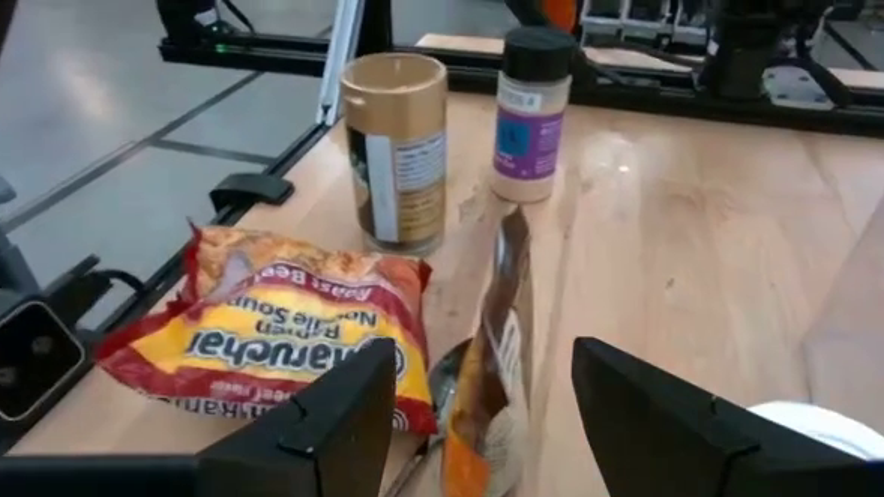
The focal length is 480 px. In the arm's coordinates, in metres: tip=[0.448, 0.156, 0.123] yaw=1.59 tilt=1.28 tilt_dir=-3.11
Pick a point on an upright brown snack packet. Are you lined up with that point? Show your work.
Upright brown snack packet: pixel (490, 376)
Going straight down, the gripper lands at: (481, 407)
Error right in the picture: about 0.002 m
Error up in the picture: about 0.003 m
Picture right, in the arm's axes = (cos(yaw), sin(yaw)) = (cos(1.59), sin(1.59)) = (-0.019, 1.000)
Picture up, in the arm's axes = (-sin(yaw), cos(yaw)) = (-1.000, -0.019)
Move = error right * picture right + error up * picture up = 0.002 * (-0.019, 1.000) + 0.003 * (-1.000, -0.019) = (-0.003, 0.002) m
Target = tip + move = (0.448, 0.156) + (-0.003, 0.002) = (0.445, 0.158) m
Length of the move = sqrt((-0.003)^2 + 0.002^2) = 0.004 m
Lined up (within 0.02 m)? 0.004 < 0.02, so yes
